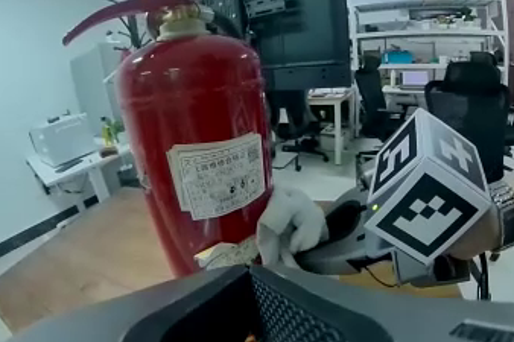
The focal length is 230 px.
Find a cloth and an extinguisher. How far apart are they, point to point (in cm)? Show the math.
Cloth: pixel (292, 221), depth ≈ 22.3 cm
Extinguisher: pixel (195, 160), depth ≈ 15.6 cm
Gap across the image ≈ 10.6 cm
Depth gap = 22.3 - 15.6 = 6.7 cm
Straight-line distance = √(gap across the image² + depth gap²) = √(10.6² + 6.7²) = 12.5 cm
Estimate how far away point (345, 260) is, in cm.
18.2
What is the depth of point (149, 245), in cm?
51.9
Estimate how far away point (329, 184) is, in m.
2.099
